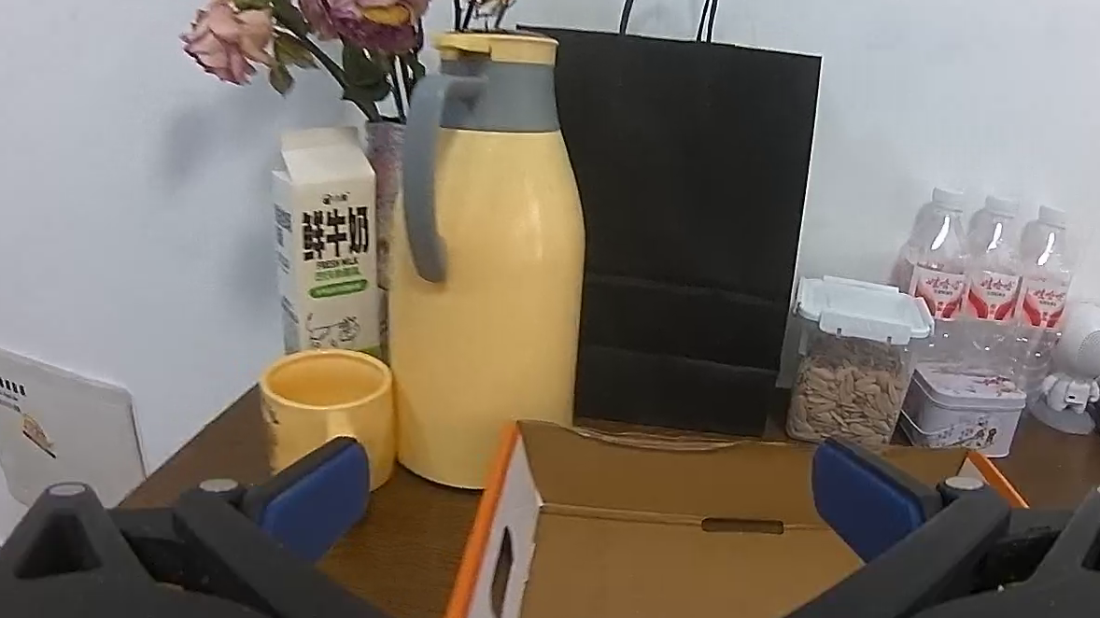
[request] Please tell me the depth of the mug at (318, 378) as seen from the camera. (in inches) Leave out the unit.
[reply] 19.6
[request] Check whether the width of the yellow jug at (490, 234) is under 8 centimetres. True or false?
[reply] False.
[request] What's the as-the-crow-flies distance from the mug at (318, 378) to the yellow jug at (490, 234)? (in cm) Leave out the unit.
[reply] 18.7
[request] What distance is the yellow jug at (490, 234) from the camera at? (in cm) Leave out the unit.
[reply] 43.8
